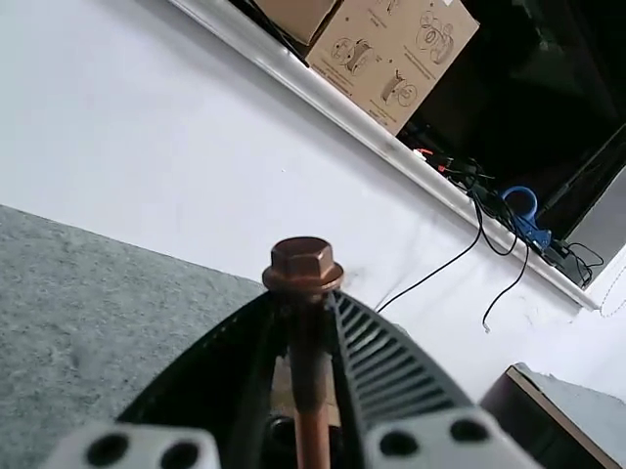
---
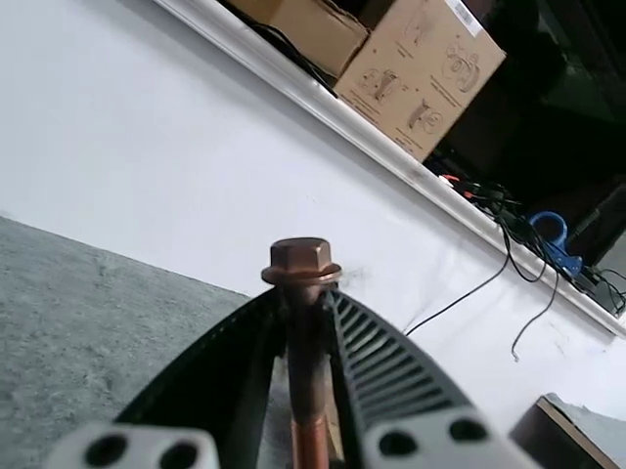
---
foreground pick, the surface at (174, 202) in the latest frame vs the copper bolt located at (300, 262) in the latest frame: The copper bolt located at (300, 262) in the latest frame
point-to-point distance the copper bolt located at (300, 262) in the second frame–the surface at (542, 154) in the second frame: 134.2 centimeters
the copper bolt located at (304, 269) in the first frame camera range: 12.2 centimeters
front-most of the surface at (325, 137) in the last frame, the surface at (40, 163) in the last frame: The surface at (40, 163) in the last frame
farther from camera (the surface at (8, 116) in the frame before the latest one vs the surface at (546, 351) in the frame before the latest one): The surface at (546, 351) in the frame before the latest one
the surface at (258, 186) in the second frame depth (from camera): 51.4 centimeters
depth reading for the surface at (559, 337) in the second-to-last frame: 116.9 centimeters
